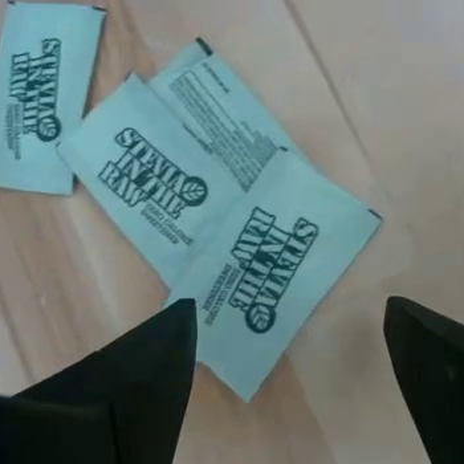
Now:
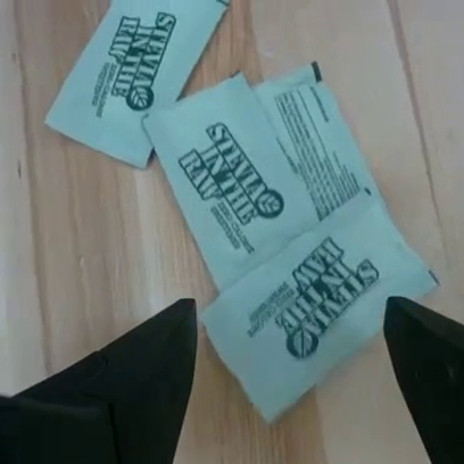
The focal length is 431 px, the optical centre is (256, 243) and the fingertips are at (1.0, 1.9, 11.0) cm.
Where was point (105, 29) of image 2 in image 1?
[0, 73]
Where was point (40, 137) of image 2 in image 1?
out of view
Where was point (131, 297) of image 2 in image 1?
[97, 321]
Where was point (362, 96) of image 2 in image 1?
[255, 55]
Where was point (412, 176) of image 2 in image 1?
[326, 119]
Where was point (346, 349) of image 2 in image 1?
[305, 311]
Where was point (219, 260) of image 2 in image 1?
[162, 260]
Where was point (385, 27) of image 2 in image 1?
out of view
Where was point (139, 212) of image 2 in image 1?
[79, 237]
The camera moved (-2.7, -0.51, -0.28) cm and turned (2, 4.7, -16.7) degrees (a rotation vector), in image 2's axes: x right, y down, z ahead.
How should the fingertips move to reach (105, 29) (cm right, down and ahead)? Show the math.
Same point in image 1: (0, 73)
Lens distortion: small
With the camera's turn undone = (0, 73) rotated by (-2, -4.7, 16.7) degrees = (16, 9)
Parallax in x = 16 − 105 = -89 px
Pixels from centre = 16 − 256 = -240 px
Depth = (focal length × move right − pixels from centre × move ahead) ÷ parallax = (431 × (-2.7) − (-240) × (-0.28)) ÷ (-89) = (-1163.7 − 67.2) ÷ (-89) = -1230.9 ÷ (-89) = 13.8 cm
Right of the camera = (x − centre x) × depth ÷ focal length = (105 − 256) × 13.8 ÷ 431 = -4.8 cm
Down from the camera = (y − centre y) × depth ÷ focal length = (29 − 243) × 13.8 ÷ 431 = -6.9 cm
Offset = (right, down, depth) − fingertips = (-4.8, -6.9, 13.8) − (1.0, 1.9, 11.0) = (-5.8, -8.8, 2.8) cm
Between the fingers? no
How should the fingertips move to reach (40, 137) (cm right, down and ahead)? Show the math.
Same point in image 1: out of view, so can't triangulate
Depth ≈ 13.3 cm
Right of the camera = (x − centre x) × depth ÷ focal length = (40 − 256) × 13.3 ÷ 431 = -6.7 cm
Down from the camera = (y − centre y) × depth ÷ focal length = (137 − 243) × 13.3 ÷ 431 = -3.3 cm
Offset = (right, down, depth) − fingertips = (-6.7, -3.3, 13.3) − (1.0, 1.9, 11.0) = (-7.7, -5.2, 2.3) cm
Between the fingers? no
